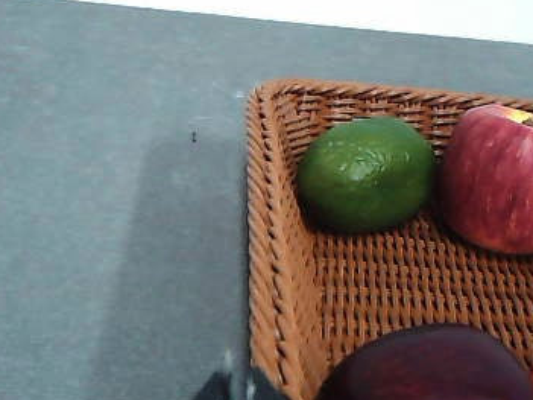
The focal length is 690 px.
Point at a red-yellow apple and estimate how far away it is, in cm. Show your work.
Pixel: (517, 168)
Endpoints: (499, 250), (529, 113)
Size in the image = sqrt((529 - 499)**2 + (250 - 113)**2) = 140 px
Physical size ~ 6.9 cm
Depth = focal length * physical size / size in the image = 690 * 6.9 / 140 = 34.0 cm
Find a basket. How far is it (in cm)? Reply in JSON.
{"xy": [327, 292], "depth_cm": 32.2}
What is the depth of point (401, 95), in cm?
40.1
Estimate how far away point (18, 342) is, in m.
0.294
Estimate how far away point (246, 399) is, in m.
0.112
